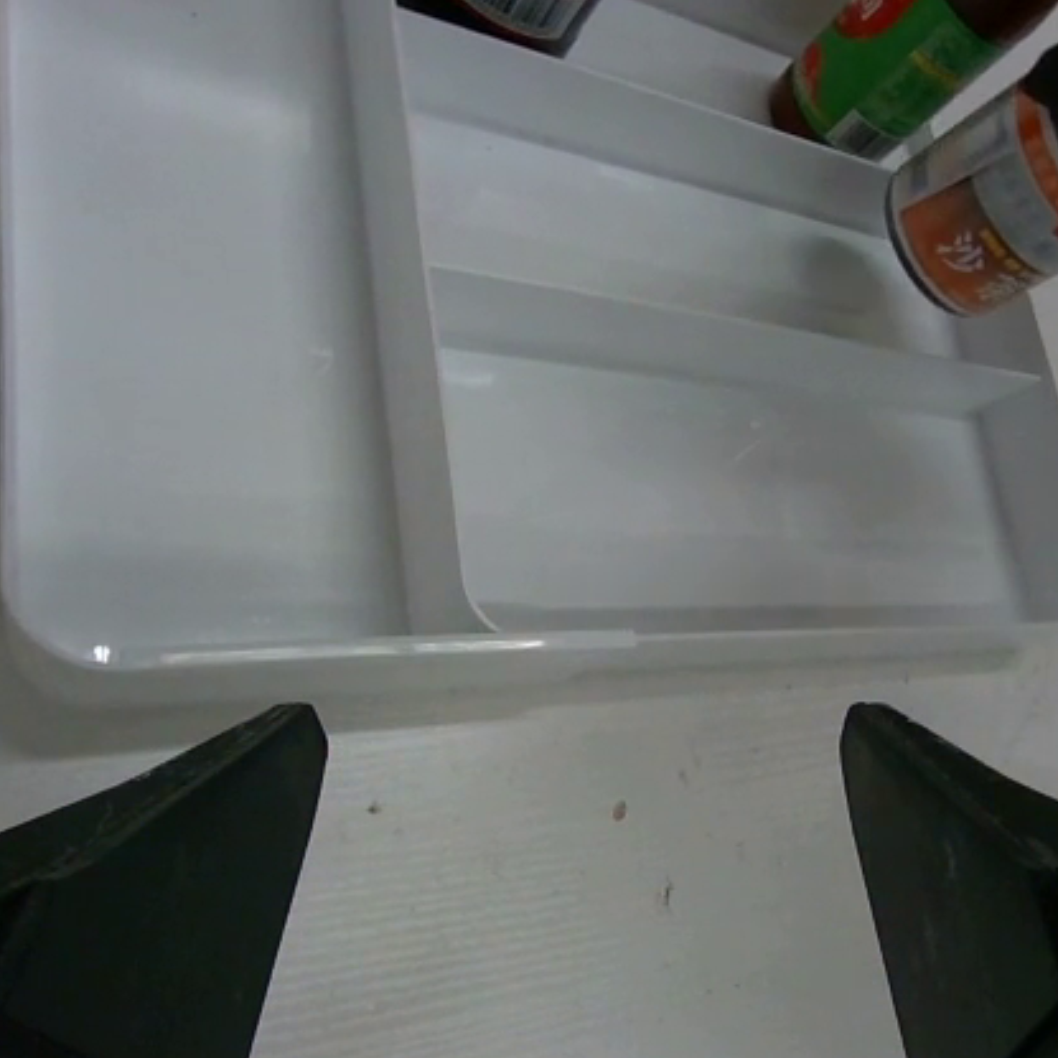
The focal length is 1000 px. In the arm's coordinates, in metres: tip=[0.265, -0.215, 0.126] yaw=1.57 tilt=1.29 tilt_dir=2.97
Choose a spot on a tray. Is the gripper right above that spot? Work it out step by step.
Tray: at (545, 303)
Going straight down, the gripper lands at: (347, 827)
Error right in the picture ≈ 0.035 m
Error up in the picture ≈ 0.148 m
Picture right, in the arm's axes = (cos(yaw), sin(yaw)) = (cos(1.57), sin(1.57)) = (0.001, 1.000)
Picture up, in the arm's axes = (-sin(yaw), cos(yaw)) = (-1.000, 0.001)
Move = error right * picture right + error up * picture up = 0.035 * (0.001, 1.000) + 0.148 * (-1.000, 0.001) = (-0.148, 0.035) m
Goal = tip + move = (0.265, -0.215) + (-0.148, 0.035) = (0.117, -0.180) m
Distance to move = sqrt((-0.148)^2 + 0.035^2) = 0.152 m
Lined up (within 0.02 m)? 0.152 >= 0.02, so no
